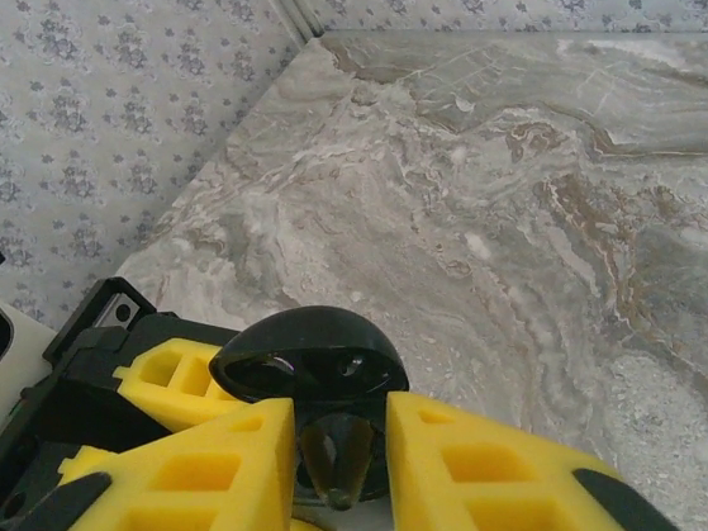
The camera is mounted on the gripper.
Before I do anything, I need to know how wide the earbud is. Give it in inches.
=> It measures about 0.5 inches.
Of the two, the marble tabletop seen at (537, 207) and the earbud, which is closest to the camera?
=> The earbud is closer to the camera.
